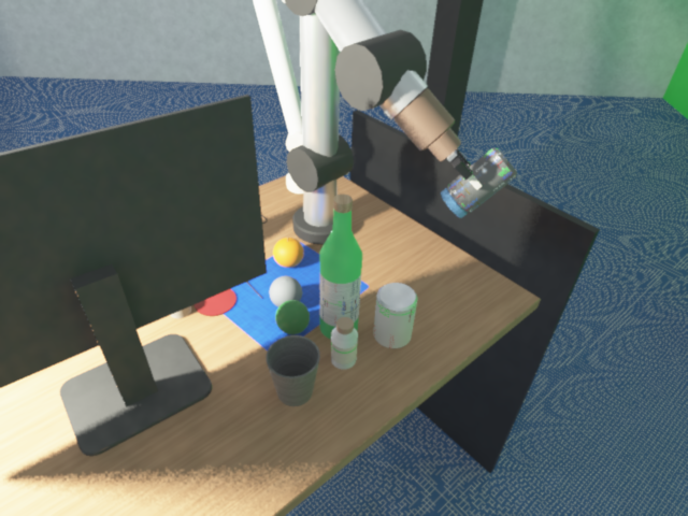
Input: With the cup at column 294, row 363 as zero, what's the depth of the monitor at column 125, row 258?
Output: -6.7 in
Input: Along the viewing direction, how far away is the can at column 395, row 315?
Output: 35.5 in
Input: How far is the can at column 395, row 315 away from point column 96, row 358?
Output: 21.8 in
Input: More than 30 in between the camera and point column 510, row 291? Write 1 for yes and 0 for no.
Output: 1
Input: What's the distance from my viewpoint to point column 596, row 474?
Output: 68.8 in
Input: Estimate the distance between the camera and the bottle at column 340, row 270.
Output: 33.8 in
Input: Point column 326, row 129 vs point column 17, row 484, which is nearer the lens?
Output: point column 17, row 484
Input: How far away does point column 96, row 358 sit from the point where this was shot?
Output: 36.5 in
